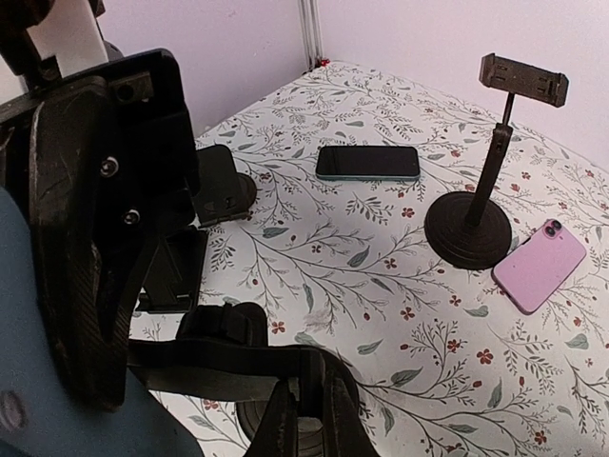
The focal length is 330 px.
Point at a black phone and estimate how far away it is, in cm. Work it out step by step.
Pixel: (367, 162)
Edge pixels: (317, 162), (419, 163)
Size in pixels = sqrt((419 - 317)**2 + (163 - 162)**2) = 102 px
Physical size ~ 14.5 cm
Distance = focal length * physical size / size in pixels = 330 * 14.5 / 102 = 46.9 cm
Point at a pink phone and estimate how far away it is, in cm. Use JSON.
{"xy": [539, 265], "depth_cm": 30.9}
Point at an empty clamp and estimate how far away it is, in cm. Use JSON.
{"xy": [523, 79], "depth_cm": 20.0}
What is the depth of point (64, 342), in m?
0.048
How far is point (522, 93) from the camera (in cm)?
20.7
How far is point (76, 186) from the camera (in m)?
0.061
